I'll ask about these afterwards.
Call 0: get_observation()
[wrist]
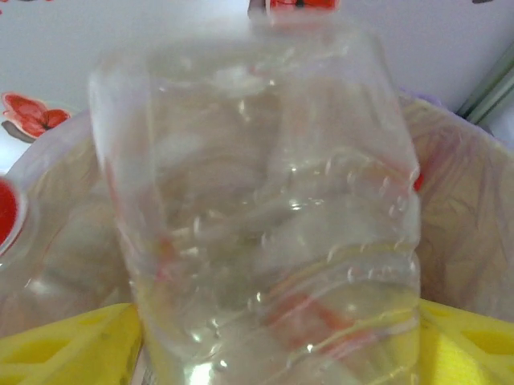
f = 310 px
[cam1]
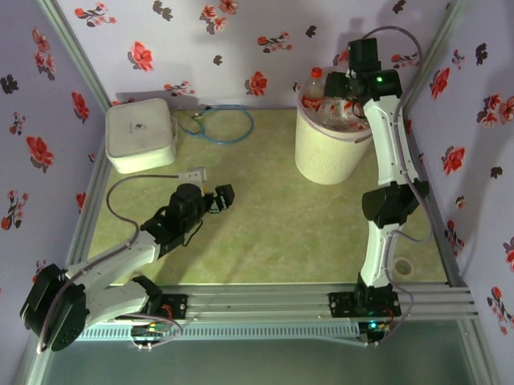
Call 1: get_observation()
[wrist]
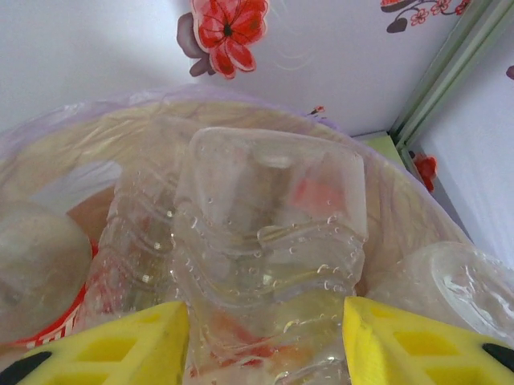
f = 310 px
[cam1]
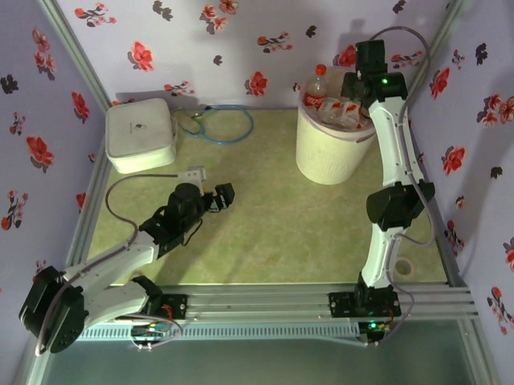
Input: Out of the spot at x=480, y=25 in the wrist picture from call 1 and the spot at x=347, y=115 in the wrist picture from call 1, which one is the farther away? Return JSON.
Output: {"result": "spot at x=347, y=115 in the wrist picture from call 1"}
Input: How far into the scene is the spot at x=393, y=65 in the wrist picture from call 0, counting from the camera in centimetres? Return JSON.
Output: {"result_cm": 37.9}
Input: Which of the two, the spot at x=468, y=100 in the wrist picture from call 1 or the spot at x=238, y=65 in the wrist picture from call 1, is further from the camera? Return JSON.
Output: {"result": "spot at x=468, y=100 in the wrist picture from call 1"}
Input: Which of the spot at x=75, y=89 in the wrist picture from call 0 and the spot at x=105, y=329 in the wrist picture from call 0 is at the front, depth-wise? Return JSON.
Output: {"result": "spot at x=105, y=329 in the wrist picture from call 0"}
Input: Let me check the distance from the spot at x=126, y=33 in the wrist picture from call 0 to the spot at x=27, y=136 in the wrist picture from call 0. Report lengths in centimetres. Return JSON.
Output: {"result_cm": 22.0}
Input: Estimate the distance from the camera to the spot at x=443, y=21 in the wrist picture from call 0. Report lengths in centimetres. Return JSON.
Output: {"result_cm": 32.9}
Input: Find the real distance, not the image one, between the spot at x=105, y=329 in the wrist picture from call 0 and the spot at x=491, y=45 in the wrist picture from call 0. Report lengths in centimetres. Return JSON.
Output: {"result_cm": 48.1}
